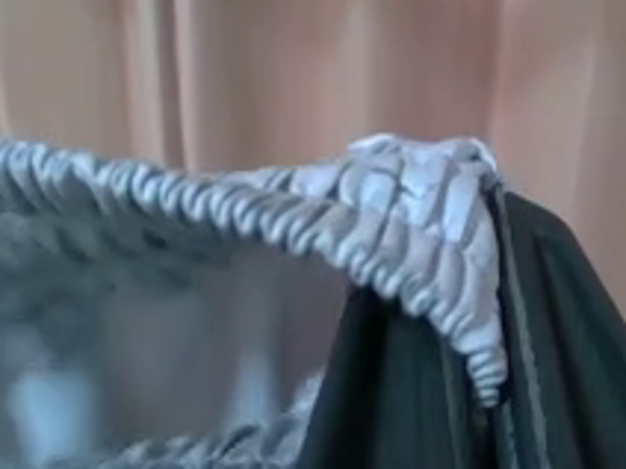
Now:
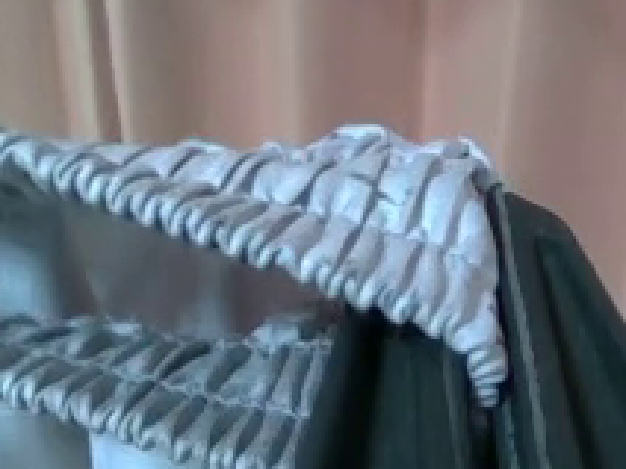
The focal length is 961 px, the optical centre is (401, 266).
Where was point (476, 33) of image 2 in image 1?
[546, 94]
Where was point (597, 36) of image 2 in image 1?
out of view
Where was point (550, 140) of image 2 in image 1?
[617, 204]
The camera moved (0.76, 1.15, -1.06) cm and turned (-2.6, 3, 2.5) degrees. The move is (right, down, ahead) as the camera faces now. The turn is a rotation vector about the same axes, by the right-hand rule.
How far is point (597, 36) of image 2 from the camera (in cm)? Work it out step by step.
Match in image 1: out of view, so can't triangulate
Depth by eye: about 67.8 cm
